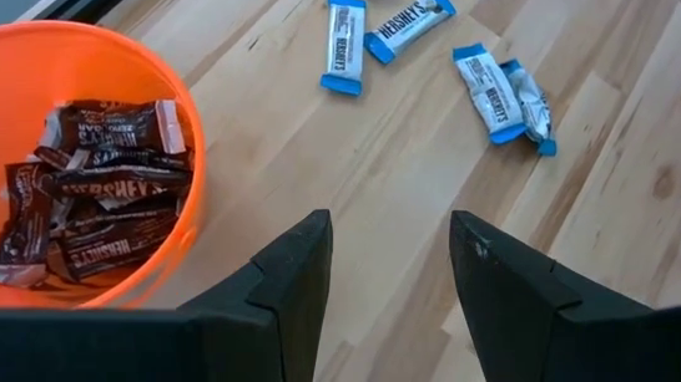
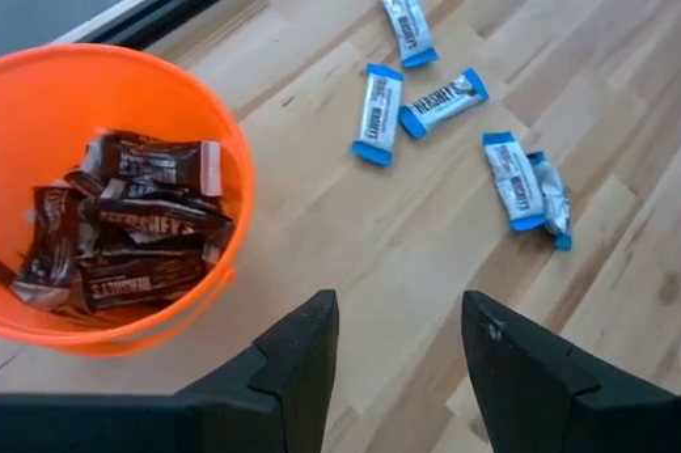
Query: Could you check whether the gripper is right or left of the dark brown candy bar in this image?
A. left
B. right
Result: B. right
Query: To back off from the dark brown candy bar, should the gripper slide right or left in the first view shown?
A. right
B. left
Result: A. right
